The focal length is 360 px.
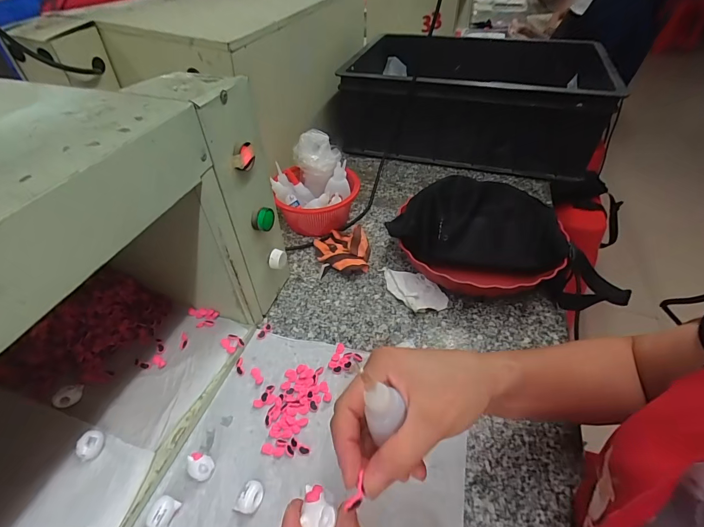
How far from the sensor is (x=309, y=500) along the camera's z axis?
0.703 ft

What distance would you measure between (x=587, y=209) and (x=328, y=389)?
3.269 feet

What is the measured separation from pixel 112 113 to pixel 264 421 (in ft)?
1.055

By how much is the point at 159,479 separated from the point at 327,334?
23.0 centimetres

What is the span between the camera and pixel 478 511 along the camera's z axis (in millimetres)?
331

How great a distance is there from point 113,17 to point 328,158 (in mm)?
385

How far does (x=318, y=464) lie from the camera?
36.3cm

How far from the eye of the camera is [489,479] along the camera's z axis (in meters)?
0.349

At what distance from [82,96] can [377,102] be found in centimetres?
54.8

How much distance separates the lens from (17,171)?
0.706ft

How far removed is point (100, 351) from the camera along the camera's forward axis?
429 millimetres

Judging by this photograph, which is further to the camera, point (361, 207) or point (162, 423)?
point (361, 207)

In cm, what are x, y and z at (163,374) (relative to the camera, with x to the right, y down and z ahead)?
(-21.6, 12.7, 41.4)

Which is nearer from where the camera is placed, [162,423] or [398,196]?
[162,423]

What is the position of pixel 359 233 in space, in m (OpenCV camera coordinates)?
(0.011, -0.046, 0.555)

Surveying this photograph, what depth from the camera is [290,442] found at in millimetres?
374

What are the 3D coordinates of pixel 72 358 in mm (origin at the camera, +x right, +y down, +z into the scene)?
(-326, 111, 421)

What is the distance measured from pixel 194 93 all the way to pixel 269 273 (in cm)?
24.0

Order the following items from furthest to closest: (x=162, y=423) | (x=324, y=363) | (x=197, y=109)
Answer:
(x=324, y=363) → (x=162, y=423) → (x=197, y=109)

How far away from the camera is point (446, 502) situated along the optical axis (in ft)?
1.104

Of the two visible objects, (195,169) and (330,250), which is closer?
(195,169)

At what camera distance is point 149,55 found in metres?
0.512

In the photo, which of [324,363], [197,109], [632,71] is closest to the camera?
[197,109]
